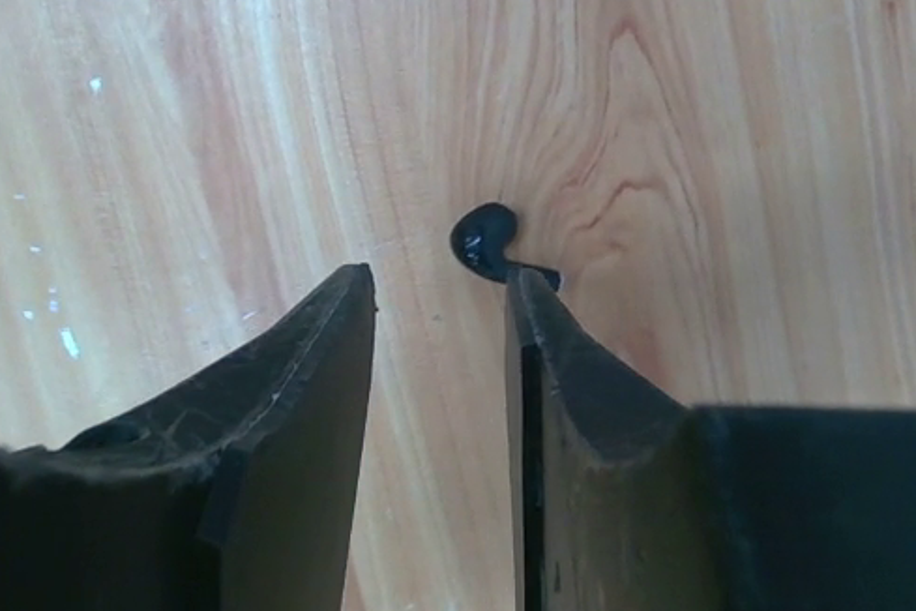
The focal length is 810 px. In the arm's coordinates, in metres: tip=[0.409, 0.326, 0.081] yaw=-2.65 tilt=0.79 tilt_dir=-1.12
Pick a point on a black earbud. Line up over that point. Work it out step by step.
Black earbud: pixel (484, 240)
Where the gripper would land: (432, 240)
Offset right in the picture ≈ 0.014 m
Offset up in the picture ≈ 0.001 m
Picture right, in the arm's axes = (cos(yaw), sin(yaw)) = (cos(-2.65), sin(-2.65)) = (-0.882, -0.472)
Picture up, in the arm's axes = (-sin(yaw), cos(yaw)) = (0.472, -0.882)
Move = offset right * picture right + offset up * picture up = 0.014 * (-0.882, -0.472) + 0.001 * (0.472, -0.882) = (-0.012, -0.007) m
Goal = tip + move = (0.409, 0.326) + (-0.012, -0.007) = (0.397, 0.319) m
Distance to move = sqrt((-0.012)^2 + (-0.007)^2) = 0.014 m
Already lined up (within 0.02 m)? 0.014 < 0.02, so yes
